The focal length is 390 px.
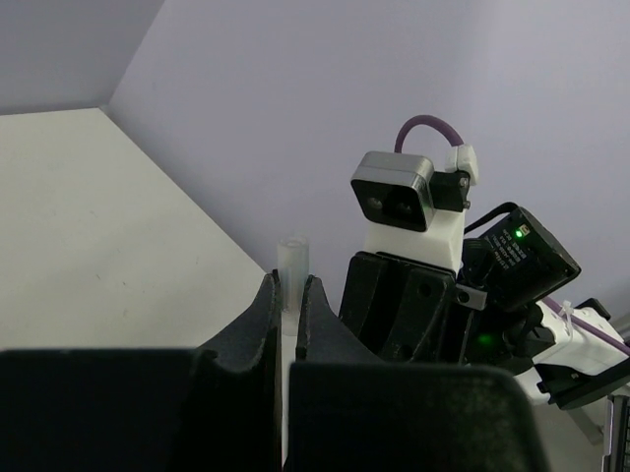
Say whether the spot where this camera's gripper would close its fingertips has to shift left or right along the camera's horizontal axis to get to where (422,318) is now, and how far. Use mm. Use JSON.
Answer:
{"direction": "right", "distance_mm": 62}

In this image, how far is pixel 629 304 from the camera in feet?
2.26

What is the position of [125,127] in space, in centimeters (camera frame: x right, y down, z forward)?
(-39.7, -23.5, 80.8)

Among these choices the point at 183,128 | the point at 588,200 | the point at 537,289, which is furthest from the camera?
the point at 183,128

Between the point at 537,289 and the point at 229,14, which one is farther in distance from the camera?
the point at 229,14

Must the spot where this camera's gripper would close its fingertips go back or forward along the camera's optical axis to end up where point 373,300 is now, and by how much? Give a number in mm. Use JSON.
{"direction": "forward", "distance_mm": 64}

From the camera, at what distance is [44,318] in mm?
449

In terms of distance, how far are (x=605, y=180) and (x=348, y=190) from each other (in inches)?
16.81

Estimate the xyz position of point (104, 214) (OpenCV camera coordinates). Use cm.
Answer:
(-33.0, -3.8, 60.6)

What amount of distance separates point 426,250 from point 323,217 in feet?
1.82

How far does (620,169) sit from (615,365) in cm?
34.6

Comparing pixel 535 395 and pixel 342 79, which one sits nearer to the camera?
pixel 535 395

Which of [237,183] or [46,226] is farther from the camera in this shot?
[237,183]

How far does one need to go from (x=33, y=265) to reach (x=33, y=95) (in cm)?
32.1

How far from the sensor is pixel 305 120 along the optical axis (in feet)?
2.33

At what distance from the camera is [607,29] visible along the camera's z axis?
55.1cm

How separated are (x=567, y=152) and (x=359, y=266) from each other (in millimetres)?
581

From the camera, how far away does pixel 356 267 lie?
0.22 meters

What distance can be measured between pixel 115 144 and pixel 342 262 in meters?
0.50

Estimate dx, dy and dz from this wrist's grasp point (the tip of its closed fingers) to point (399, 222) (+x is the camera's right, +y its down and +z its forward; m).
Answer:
(0.056, -0.027, 0.076)

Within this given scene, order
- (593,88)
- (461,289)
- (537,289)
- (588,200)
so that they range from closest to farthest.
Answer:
(461,289) → (537,289) → (593,88) → (588,200)

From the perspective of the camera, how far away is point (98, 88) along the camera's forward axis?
2.421ft

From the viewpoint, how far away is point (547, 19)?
0.56 meters

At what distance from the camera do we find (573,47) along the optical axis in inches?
22.40

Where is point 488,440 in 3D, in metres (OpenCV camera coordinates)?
(0.014, 0.016, 0.029)

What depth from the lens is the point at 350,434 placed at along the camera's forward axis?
3.0 centimetres

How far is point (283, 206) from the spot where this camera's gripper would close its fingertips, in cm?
64.4
